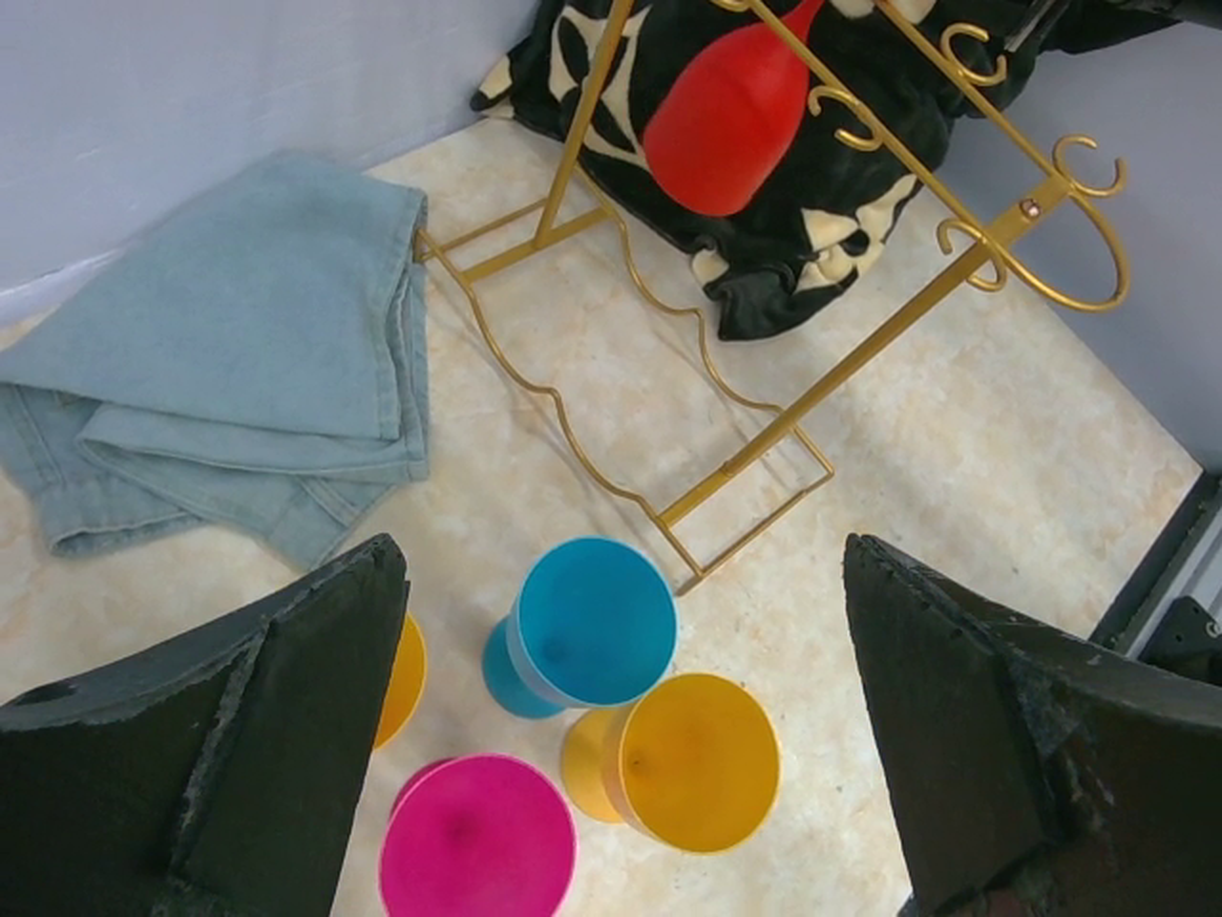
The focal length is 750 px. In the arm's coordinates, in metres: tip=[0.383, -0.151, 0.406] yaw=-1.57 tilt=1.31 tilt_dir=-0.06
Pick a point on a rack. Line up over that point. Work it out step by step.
Rack: at (990, 239)
Going straight down, the gripper lands at: (502, 730)
Gap right in the picture ≈ 0.160 m
Gap up in the picture ≈ 0.158 m
Picture right, in the arm's axes = (cos(yaw), sin(yaw)) = (cos(-1.57), sin(-1.57)) = (0.001, -1.000)
Picture up, in the arm's axes = (-sin(yaw), cos(yaw)) = (1.000, 0.001)
Move = gap right × picture right + gap up × picture up = 0.160 × (0.001, -1.000) + 0.158 × (1.000, 0.001) = (0.158, -0.160) m
New position = tip + move = (0.383, -0.151) + (0.158, -0.160) = (0.541, -0.311) m
Length of the move = √(0.158² + (-0.160)²) = 0.225 m
Already lined up (within 0.02 m)? 0.225 ≥ 0.02, so no
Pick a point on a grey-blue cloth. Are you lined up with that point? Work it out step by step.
Grey-blue cloth: at (235, 381)
Going straight down, the gripper lands at: (502, 730)
Gap right in the picture ≈ -0.194 m
Gap up in the picture ≈ 0.209 m
Picture right, in the arm's axes = (cos(yaw), sin(yaw)) = (cos(-1.57), sin(-1.57)) = (0.001, -1.000)
Picture up, in the arm's axes = (-sin(yaw), cos(yaw)) = (1.000, 0.001)
Move = gap right × picture right + gap up × picture up = -0.194 × (0.001, -1.000) + 0.209 × (1.000, 0.001) = (0.209, 0.194) m
New position = tip + move = (0.383, -0.151) + (0.209, 0.194) = (0.592, 0.043) m
Length of the move = √(0.209² + 0.194²) = 0.285 m
Lined up (within 0.02 m)? 0.285 ≥ 0.02, so no
